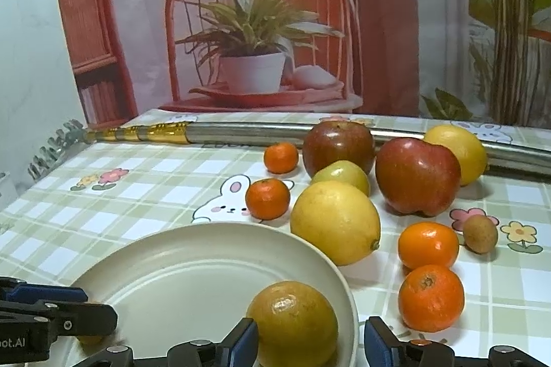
Q1. Is a small rightward camera yaw a good way to centre the red apple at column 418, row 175?
[A] no
[B] yes
A1. [B]

Q2. Discarding the one that sits lower in the picture, which of the yellow fruit at column 333, row 216 or the lemon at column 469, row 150 is kept?
[A] the yellow fruit
[B] the lemon
A2. [B]

Q3. Moving sideways, through which edge could the red apple leave the frame only after the longer trip: left or right?
[A] left
[B] right
A3. [A]

Q4. Which direction, right or left, would you tug the lemon to get it farther from the middle of the image?
[A] right
[B] left
A4. [A]

Q5. If this photo were printed on clear film and viewed from the back, would the lemon be on the left or right of the yellow fruit at column 333, row 216?
[A] right
[B] left
A5. [B]

